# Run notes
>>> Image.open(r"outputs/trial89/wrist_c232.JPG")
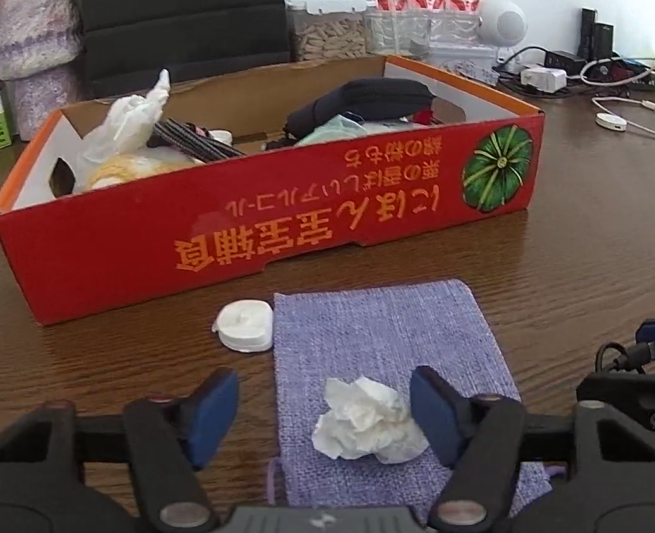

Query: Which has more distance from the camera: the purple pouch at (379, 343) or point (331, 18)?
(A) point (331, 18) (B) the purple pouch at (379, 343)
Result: (A) point (331, 18)
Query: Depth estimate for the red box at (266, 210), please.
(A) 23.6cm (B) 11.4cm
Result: (A) 23.6cm
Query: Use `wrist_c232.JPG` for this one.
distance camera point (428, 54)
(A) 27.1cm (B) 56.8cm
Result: (B) 56.8cm
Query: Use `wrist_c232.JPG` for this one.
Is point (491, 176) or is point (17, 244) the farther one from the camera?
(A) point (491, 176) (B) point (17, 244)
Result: (A) point (491, 176)
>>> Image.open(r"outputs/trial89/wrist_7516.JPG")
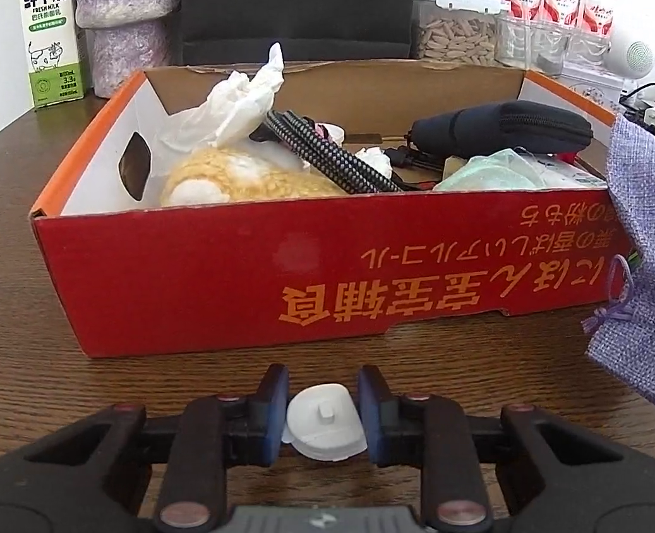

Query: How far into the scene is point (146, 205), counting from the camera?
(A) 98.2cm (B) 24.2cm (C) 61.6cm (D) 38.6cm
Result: (B) 24.2cm
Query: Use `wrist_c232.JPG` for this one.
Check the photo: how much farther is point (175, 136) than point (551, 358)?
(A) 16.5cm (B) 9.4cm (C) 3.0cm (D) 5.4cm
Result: (D) 5.4cm
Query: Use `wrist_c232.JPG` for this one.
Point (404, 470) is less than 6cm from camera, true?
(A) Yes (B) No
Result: (B) No
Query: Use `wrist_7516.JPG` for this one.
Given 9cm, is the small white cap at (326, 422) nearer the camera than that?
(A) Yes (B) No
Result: (B) No
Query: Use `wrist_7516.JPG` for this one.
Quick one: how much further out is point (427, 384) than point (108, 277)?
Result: 2.4cm
